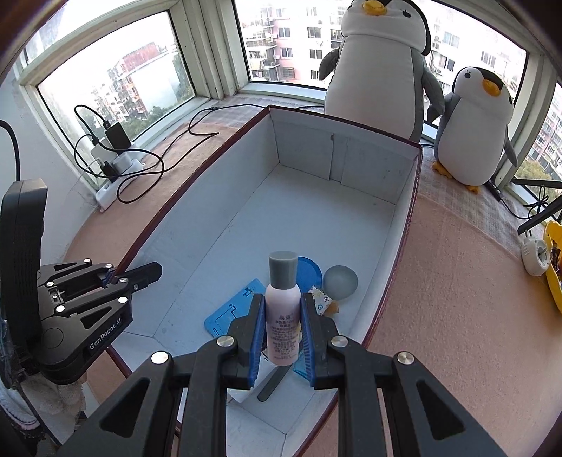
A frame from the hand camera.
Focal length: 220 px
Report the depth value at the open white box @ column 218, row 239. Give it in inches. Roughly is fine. roughly 10 in
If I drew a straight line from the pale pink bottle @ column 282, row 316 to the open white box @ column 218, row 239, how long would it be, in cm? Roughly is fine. roughly 18 cm
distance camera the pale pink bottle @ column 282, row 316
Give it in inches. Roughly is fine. roughly 4 in
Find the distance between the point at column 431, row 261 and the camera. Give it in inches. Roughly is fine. roughly 9 in
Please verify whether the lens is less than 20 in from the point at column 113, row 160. yep
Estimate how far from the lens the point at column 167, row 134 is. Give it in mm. roughly 432 mm
